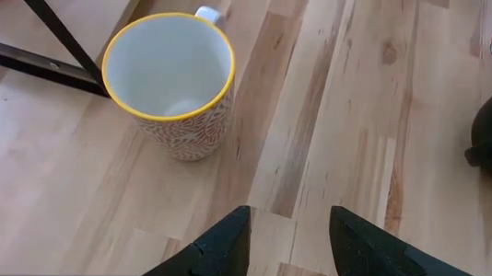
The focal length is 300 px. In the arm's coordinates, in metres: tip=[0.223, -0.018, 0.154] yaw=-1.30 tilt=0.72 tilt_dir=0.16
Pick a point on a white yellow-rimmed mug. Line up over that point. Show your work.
White yellow-rimmed mug: pixel (168, 67)
Spot straight below the gripper: (261, 256)
Gap right in the image: about -0.083 m
Gap up in the image: about 0.145 m
Image right, in the arm's axes = (cos(yaw), sin(yaw)) = (cos(-1.30), sin(-1.30)) = (0.267, -0.964)
Image up, in the arm's axes = (-sin(yaw), cos(yaw)) = (0.964, 0.267)
Move = gap right * image right + gap up * image up = -0.083 * (0.267, -0.964) + 0.145 * (0.964, 0.267) = (0.118, 0.119) m
Target = tip + move = (0.223, -0.018) + (0.118, 0.119) = (0.341, 0.101) m
Length of the move = sqrt(0.118^2 + 0.119^2) = 0.168 m
Lined up before the move (within 0.02 m)? 0.168 >= 0.02, so no
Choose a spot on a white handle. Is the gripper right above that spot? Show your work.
White handle: pixel (215, 15)
Spot straight below the gripper: (261, 256)
Gap right in the image: about -0.044 m
Gap up in the image: about 0.170 m
Image right, in the arm's axes = (cos(yaw), sin(yaw)) = (cos(-1.30), sin(-1.30)) = (0.267, -0.964)
Image up, in the arm's axes = (-sin(yaw), cos(yaw)) = (0.964, 0.267)
Move = gap right * image right + gap up * image up = -0.044 * (0.267, -0.964) + 0.170 * (0.964, 0.267) = (0.152, 0.088) m
Target = tip + move = (0.223, -0.018) + (0.152, 0.088) = (0.375, 0.070) m
Length of the move = sqrt(0.152^2 + 0.088^2) = 0.176 m
Lined up (within 0.02 m)? 0.176 >= 0.02, so no
